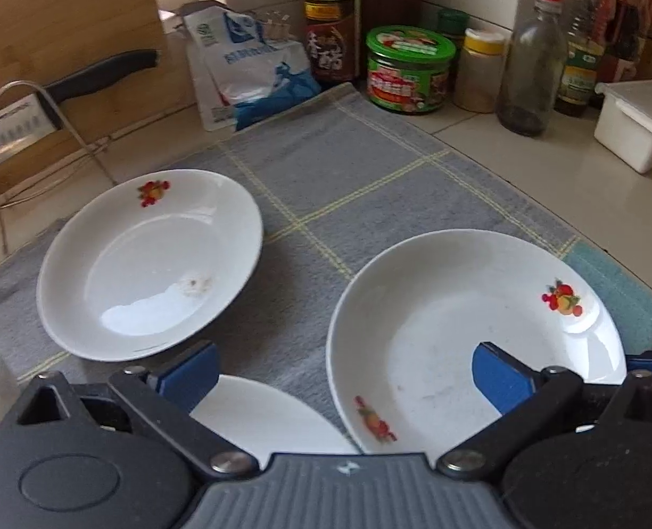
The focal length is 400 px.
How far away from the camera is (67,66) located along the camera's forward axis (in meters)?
0.283

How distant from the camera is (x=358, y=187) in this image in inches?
13.26

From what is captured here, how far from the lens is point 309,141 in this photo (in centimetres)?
38.6

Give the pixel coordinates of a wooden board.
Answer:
(33, 22)

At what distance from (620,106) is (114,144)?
0.583 meters

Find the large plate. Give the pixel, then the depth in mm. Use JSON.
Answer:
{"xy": [459, 336], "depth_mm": 240}

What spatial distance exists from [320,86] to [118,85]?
24.0 centimetres

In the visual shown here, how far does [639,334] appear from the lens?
22.7cm

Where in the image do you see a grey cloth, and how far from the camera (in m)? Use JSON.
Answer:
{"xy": [353, 171], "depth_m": 0.352}

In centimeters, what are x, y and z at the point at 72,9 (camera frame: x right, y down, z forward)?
(-24.7, -23.8, 26.5)

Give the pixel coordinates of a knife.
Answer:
(12, 123)

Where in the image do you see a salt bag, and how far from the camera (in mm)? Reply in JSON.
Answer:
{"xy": [252, 70], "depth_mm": 387}

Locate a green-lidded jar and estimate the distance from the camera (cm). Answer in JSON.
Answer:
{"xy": [409, 70], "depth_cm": 37.9}

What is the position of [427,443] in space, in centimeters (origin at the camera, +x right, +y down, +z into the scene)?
(5.4, 9.8, 19.7)

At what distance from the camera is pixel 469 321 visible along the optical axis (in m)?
0.246

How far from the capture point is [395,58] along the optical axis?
0.371 metres

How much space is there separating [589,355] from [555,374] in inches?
6.54

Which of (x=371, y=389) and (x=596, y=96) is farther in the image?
(x=596, y=96)

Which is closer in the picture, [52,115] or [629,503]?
[629,503]

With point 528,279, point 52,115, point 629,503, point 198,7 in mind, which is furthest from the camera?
point 198,7

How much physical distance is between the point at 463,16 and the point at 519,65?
0.102 m

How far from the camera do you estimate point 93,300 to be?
26.4cm

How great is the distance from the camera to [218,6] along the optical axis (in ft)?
1.167
